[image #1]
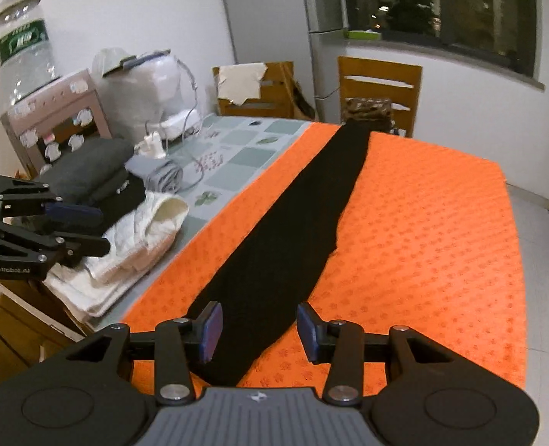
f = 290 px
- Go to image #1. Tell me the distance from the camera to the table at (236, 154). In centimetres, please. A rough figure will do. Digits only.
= 74
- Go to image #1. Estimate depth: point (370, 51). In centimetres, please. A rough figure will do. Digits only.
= 161
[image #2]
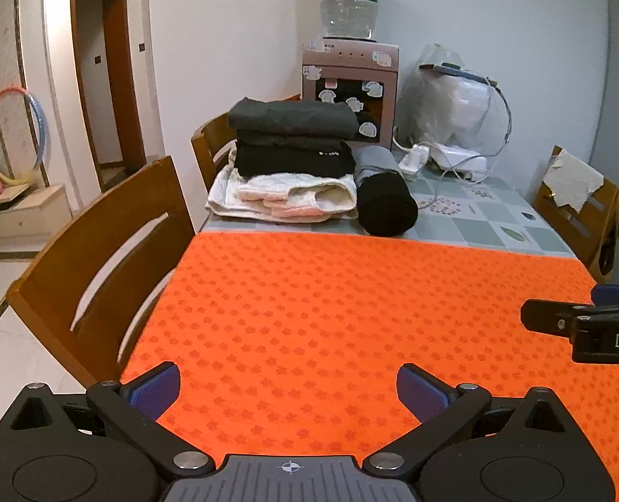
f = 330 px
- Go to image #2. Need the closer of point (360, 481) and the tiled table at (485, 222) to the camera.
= point (360, 481)
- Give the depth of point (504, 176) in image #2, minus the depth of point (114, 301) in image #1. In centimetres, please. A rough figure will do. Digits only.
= 80
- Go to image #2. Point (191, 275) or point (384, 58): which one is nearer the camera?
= point (191, 275)
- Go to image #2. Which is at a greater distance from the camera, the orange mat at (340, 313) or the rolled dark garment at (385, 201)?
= rolled dark garment
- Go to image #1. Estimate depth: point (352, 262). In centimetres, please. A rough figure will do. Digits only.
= 43
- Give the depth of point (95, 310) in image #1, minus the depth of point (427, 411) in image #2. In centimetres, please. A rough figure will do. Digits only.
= 27
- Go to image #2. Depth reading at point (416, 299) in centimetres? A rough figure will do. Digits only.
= 45
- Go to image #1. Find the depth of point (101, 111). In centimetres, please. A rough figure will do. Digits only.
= 69
